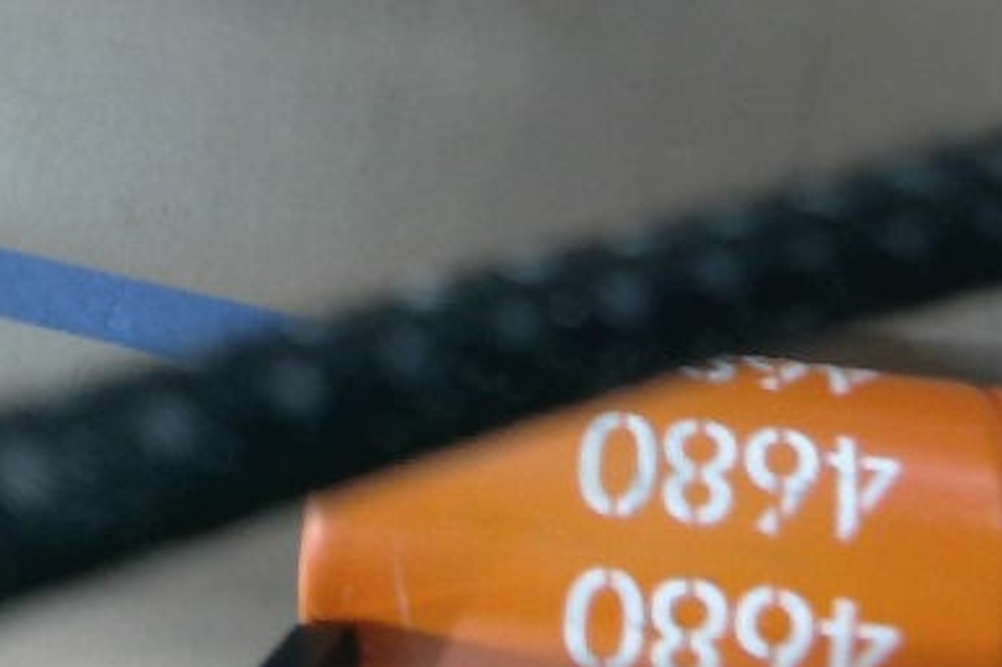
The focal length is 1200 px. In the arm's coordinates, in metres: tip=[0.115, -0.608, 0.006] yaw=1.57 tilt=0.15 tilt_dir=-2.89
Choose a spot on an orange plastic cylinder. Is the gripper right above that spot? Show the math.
Orange plastic cylinder: at (681, 585)
Spot straight below the gripper: (702, 617)
Gap right in the image ≈ -0.003 m
Gap up in the image ≈ 0.012 m
Image right, in the arm's axes = (cos(yaw), sin(yaw)) = (cos(1.57), sin(1.57)) = (0.001, 1.000)
Image up, in the arm's axes = (-sin(yaw), cos(yaw)) = (-1.000, 0.001)
Move = gap right × image right + gap up × image up = -0.003 × (0.001, 1.000) + 0.012 × (-1.000, 0.001) = (-0.012, -0.003) m
Goal = tip + move = (0.115, -0.608) + (-0.012, -0.003) = (0.103, -0.611) m
Length of the move = √((-0.012)² + (-0.003)²) = 0.012 m
Lined up (within 0.02 m)? 0.012 < 0.02, so yes
